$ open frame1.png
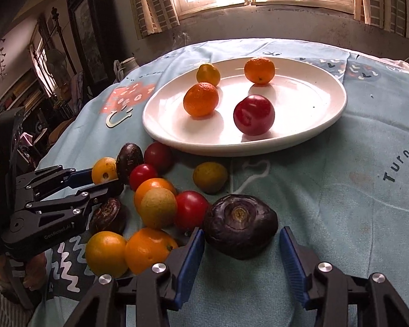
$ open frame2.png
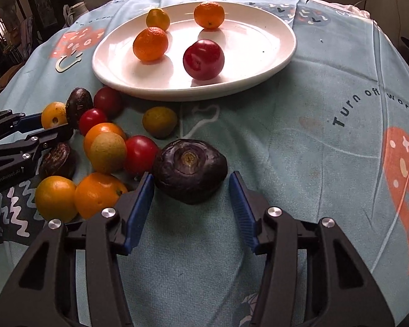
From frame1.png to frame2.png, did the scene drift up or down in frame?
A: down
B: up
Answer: B
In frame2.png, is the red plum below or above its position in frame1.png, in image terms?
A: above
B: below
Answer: A
